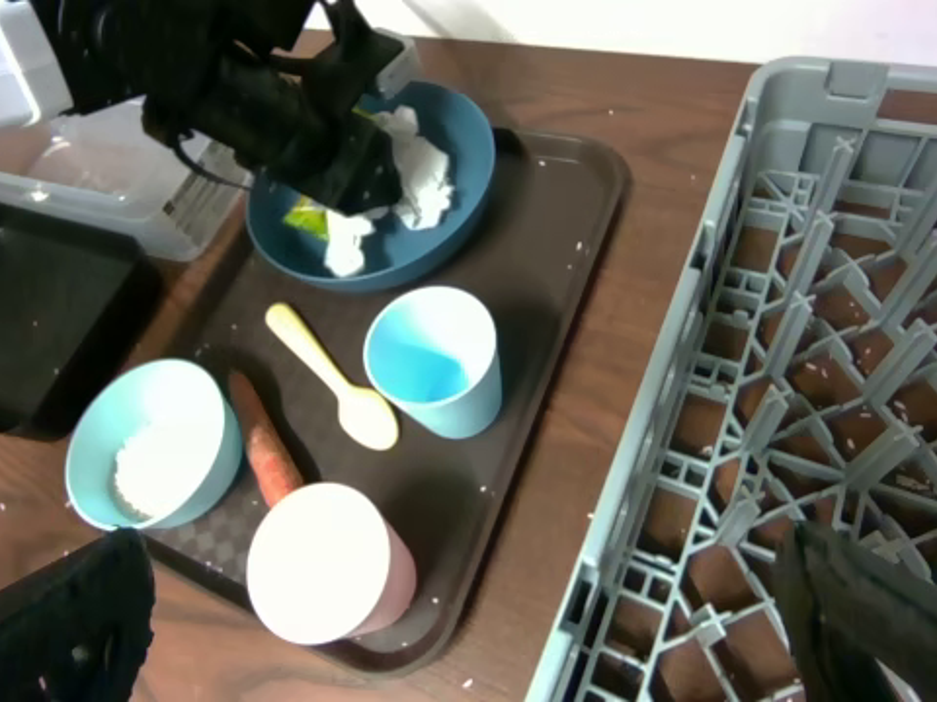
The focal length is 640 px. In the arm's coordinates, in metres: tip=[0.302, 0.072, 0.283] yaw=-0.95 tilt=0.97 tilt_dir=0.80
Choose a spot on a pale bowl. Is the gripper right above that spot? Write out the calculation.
Pale bowl: at (106, 422)
Where the gripper would land: (571, 665)
Offset right in the image ≈ -0.318 m
Offset up in the image ≈ 0.160 m
Image right, in the arm's axes = (cos(yaw), sin(yaw)) = (cos(-0.95), sin(-0.95)) = (0.582, -0.813)
Image up, in the arm's axes = (-sin(yaw), cos(yaw)) = (0.813, 0.582)
Move = offset right × image right + offset up × image up = -0.318 × (0.582, -0.813) + 0.160 × (0.813, 0.582) = (-0.055, 0.352) m
Goal = tip + move = (0.302, 0.072) + (-0.055, 0.352) = (0.247, 0.424) m
Length of the move = √((-0.055)² + 0.352²) = 0.356 m
Lined up (within 0.02 m)? 0.356 ≥ 0.02, so no
